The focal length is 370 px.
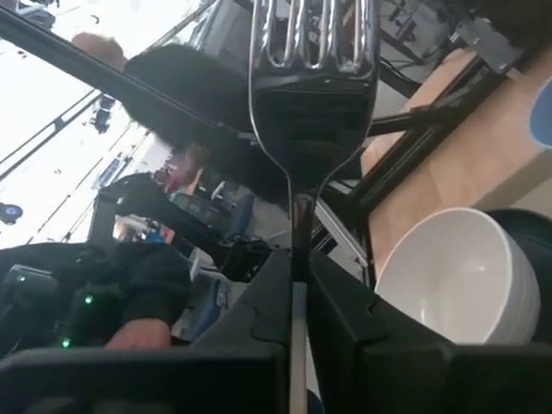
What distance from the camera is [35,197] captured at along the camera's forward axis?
3989mm

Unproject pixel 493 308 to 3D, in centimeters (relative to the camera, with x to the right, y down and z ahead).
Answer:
(18.4, 8.6, 31.5)

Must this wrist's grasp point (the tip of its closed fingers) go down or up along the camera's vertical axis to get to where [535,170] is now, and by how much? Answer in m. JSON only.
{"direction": "up", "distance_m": 0.053}

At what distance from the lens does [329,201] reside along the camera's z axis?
2.144 feet

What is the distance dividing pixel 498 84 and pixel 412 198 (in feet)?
0.614

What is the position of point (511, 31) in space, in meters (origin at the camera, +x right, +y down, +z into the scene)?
(0.292, -0.218, 0.463)

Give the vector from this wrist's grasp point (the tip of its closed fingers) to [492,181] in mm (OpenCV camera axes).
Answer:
(239, -48, 318)

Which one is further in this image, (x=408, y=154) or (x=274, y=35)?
(x=408, y=154)

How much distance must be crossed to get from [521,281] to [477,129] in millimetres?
298

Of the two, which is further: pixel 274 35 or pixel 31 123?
pixel 31 123

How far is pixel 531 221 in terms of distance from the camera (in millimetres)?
320

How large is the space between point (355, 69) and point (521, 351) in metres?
0.068

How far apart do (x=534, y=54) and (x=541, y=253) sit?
0.287 m

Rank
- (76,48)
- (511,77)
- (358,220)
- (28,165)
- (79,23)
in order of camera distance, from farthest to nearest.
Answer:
1. (79,23)
2. (28,165)
3. (358,220)
4. (76,48)
5. (511,77)

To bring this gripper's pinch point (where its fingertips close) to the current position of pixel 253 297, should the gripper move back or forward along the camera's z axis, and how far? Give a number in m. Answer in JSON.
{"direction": "back", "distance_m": 0.037}

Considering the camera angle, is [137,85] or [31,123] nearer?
[137,85]

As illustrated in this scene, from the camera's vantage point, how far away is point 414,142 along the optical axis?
1.928ft

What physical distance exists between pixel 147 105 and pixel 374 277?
1.434 feet

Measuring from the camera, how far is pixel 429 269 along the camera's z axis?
370mm

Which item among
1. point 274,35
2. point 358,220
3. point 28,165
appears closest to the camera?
point 274,35

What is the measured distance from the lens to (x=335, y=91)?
0.284 ft

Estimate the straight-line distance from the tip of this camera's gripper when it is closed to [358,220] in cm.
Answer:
56.6

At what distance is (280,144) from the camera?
9.3 cm

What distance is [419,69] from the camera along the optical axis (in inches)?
80.38

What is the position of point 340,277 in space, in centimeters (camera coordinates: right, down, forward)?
(1.4, 1.6, 8.3)

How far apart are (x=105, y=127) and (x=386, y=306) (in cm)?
471.7

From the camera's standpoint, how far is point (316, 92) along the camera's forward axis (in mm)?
87
